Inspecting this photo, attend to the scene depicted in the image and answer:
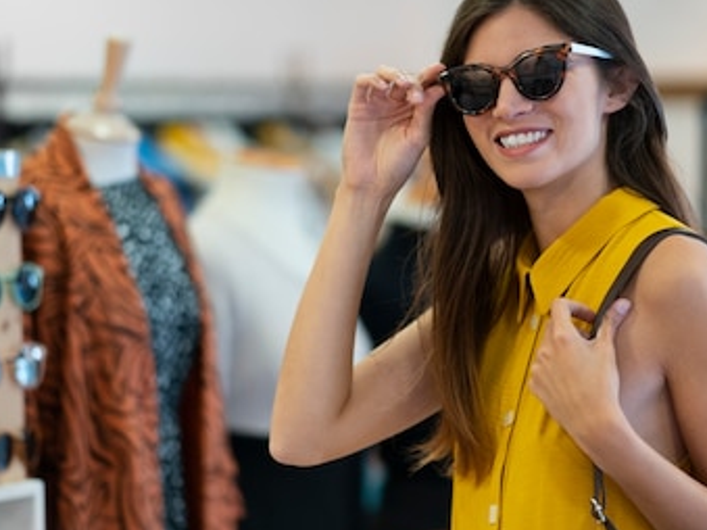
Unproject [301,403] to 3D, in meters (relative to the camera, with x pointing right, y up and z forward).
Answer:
(-0.06, -0.16, 2.09)

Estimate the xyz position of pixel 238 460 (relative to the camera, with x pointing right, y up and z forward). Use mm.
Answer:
(-240, -408, 3786)

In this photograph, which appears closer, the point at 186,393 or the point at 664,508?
the point at 664,508

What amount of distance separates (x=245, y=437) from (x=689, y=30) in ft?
9.74

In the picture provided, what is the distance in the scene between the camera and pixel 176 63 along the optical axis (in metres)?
5.24

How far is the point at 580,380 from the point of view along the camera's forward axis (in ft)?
5.86

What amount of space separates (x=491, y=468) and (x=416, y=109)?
0.42 meters

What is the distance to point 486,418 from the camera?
1998 millimetres

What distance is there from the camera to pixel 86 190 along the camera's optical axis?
126 inches

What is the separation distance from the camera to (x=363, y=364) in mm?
2145

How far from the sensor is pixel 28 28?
482 cm

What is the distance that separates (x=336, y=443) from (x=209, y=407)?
1.27 meters

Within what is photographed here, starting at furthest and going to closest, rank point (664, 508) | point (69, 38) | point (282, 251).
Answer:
point (69, 38), point (282, 251), point (664, 508)

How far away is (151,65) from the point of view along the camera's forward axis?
5179mm

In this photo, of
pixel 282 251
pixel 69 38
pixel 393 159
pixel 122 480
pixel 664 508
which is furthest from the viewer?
pixel 69 38

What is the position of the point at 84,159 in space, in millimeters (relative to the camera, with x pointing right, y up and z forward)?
(-475, 186, 3220)

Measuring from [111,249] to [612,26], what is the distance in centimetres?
142

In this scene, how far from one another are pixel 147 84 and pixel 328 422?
2.81 metres

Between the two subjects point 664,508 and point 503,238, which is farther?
point 503,238

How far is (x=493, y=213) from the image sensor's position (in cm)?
210

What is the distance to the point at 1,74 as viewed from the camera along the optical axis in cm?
459

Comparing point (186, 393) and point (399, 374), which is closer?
point (399, 374)

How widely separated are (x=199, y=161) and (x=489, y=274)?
266 cm
